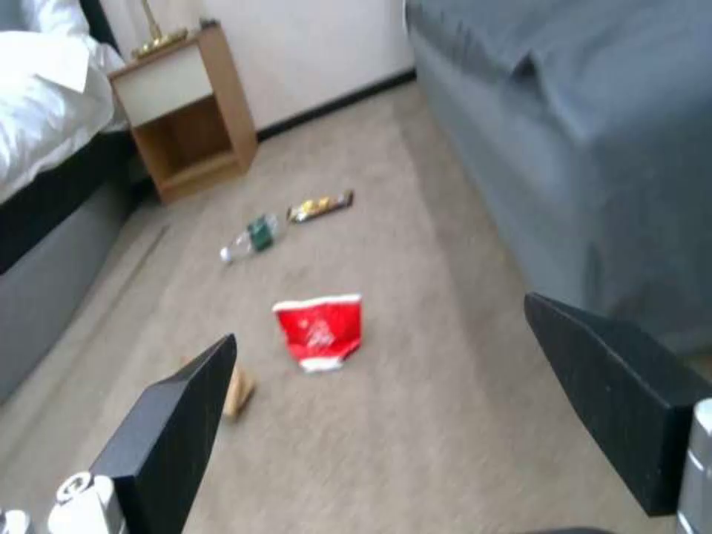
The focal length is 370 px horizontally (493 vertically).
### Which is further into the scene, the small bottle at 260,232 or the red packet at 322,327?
small bottle

